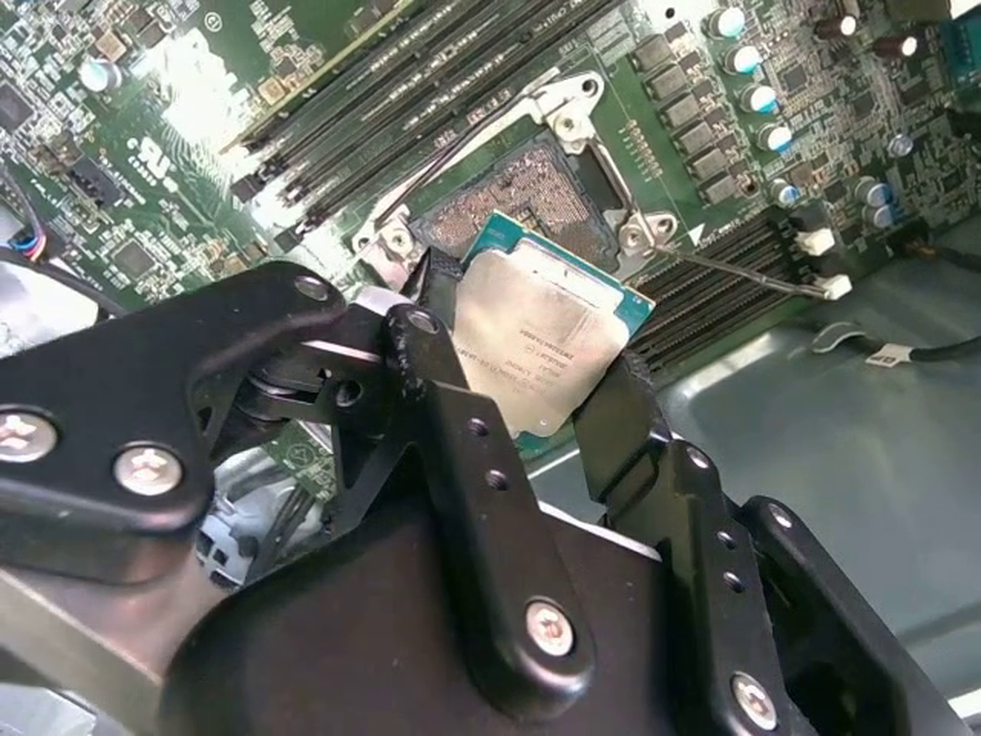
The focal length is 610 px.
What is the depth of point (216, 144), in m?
0.205
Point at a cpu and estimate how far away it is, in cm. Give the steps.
Pixel: (543, 330)
Edges: (460, 274), (597, 382)
Size in the image = √((597 - 460)² + (382 - 274)²) = 174 px
Real size ≈ 4.3 cm
Distance = focal length × real size / size in the image = 610 × 4.3 / 174 = 15.1 cm
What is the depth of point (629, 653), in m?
0.074
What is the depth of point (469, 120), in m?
0.203
